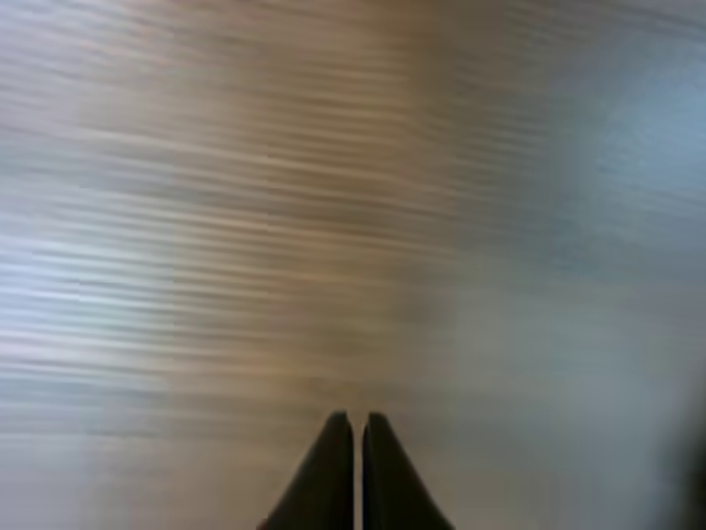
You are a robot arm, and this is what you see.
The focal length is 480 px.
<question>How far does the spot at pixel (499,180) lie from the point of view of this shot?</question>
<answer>97 mm</answer>
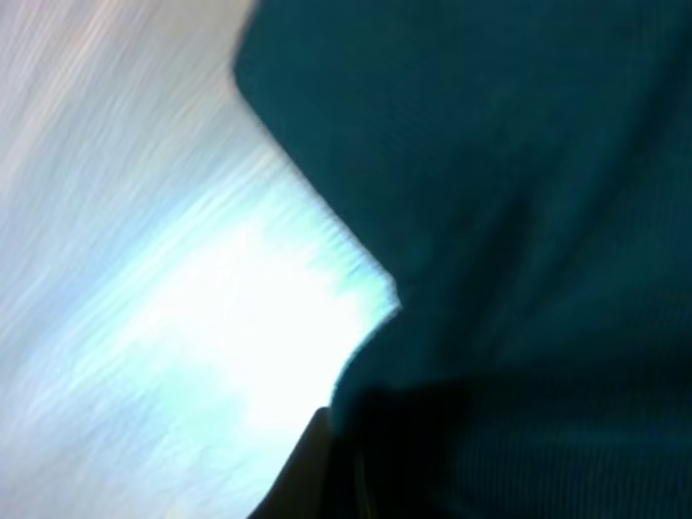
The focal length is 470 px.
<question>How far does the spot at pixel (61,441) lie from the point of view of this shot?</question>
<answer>165 mm</answer>
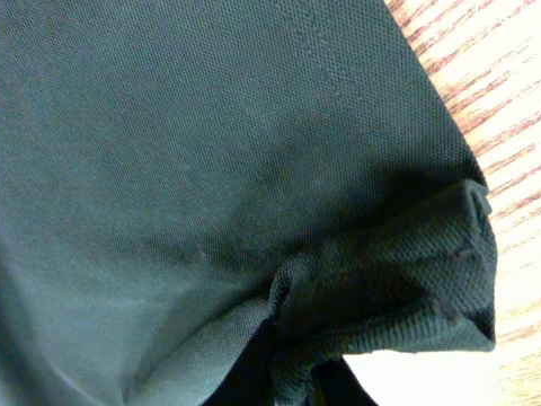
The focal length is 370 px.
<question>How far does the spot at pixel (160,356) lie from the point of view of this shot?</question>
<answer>173 mm</answer>
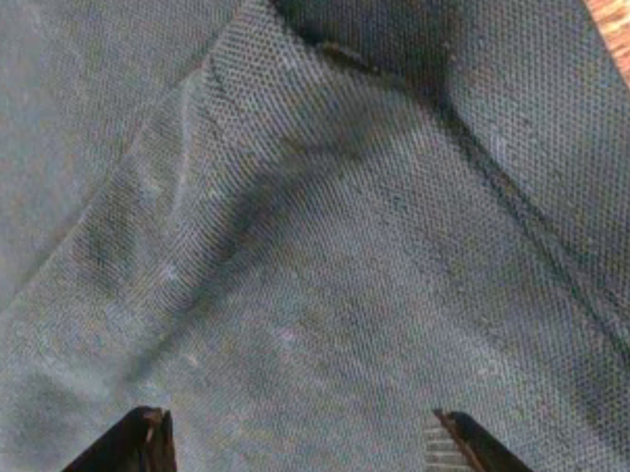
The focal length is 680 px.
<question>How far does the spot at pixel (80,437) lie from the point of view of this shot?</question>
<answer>180 mm</answer>
